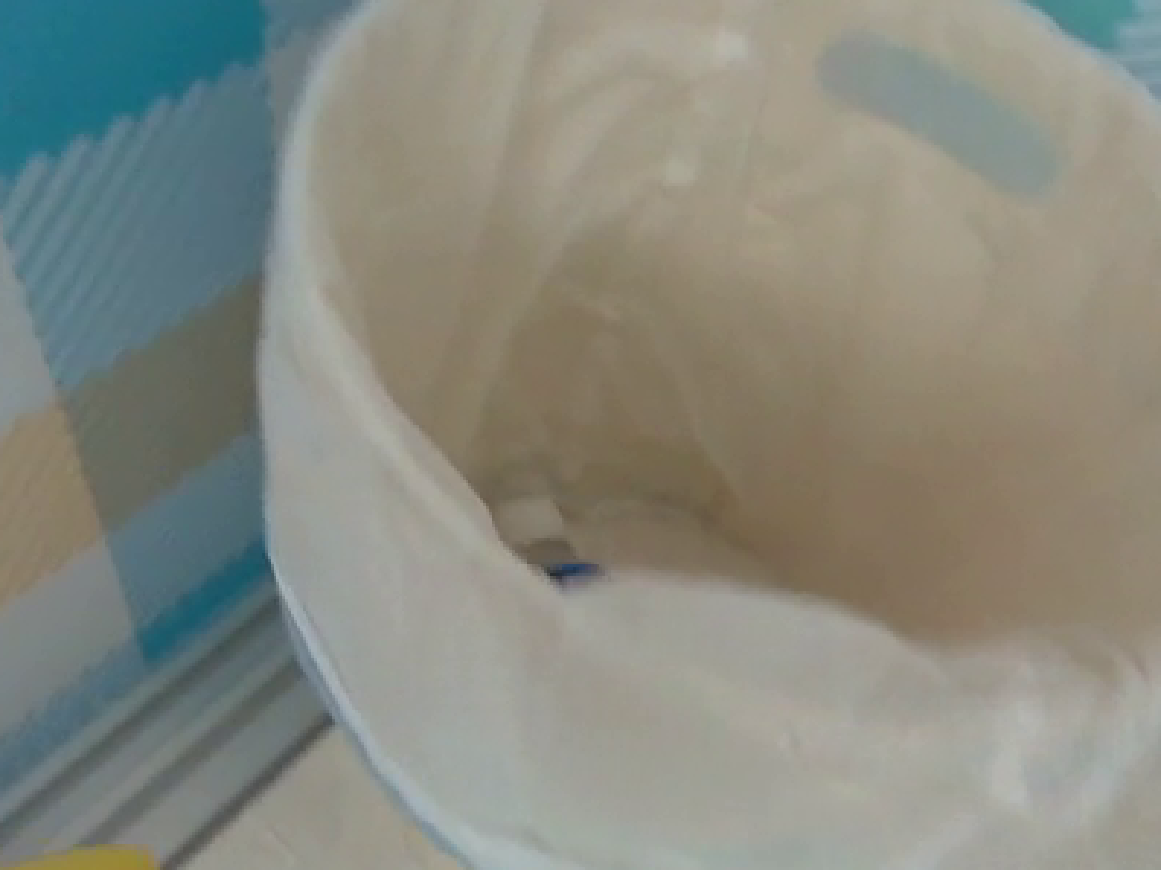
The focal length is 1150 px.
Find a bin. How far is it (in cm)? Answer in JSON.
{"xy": [775, 734], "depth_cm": 20.0}
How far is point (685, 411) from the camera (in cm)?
50.8
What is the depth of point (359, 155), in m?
0.292
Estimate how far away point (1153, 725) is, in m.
0.224
